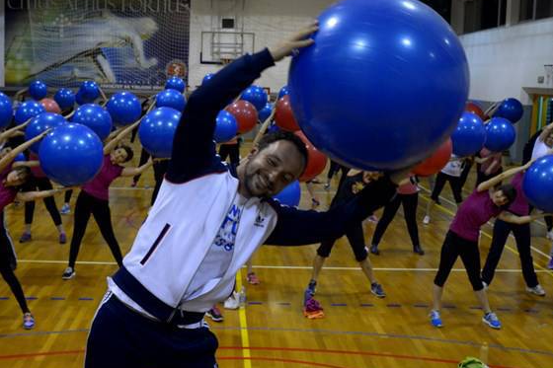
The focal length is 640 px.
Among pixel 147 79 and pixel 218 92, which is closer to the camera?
pixel 218 92

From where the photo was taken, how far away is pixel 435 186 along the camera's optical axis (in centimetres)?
1000

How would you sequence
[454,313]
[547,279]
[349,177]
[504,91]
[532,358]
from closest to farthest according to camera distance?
[349,177]
[532,358]
[454,313]
[547,279]
[504,91]

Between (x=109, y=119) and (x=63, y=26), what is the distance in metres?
13.8

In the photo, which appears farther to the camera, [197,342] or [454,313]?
[454,313]

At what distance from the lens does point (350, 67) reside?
6.76 ft

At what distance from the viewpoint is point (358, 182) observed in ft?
11.7

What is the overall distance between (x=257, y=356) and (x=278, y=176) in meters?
3.10

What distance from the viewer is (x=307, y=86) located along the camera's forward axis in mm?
2156

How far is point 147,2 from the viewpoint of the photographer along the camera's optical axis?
19.4 metres

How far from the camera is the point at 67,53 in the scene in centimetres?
1931

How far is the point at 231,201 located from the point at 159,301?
1.43 ft

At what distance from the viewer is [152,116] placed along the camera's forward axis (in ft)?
19.8

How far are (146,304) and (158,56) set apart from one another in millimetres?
18162

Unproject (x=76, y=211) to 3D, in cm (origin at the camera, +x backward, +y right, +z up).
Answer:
(-665, -213, -30)

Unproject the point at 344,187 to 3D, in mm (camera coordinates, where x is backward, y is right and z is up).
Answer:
(-5447, 563, -34)

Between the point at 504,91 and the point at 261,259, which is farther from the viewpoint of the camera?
the point at 504,91

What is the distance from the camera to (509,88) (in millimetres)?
16594

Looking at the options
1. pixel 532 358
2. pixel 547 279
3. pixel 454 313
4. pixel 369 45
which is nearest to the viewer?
pixel 369 45

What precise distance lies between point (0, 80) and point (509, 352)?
18.4 m

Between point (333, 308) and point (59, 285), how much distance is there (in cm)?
280

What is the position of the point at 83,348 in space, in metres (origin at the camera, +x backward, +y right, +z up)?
(-4.96, -1.53, -1.31)

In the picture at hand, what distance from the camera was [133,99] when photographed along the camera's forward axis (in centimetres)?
796
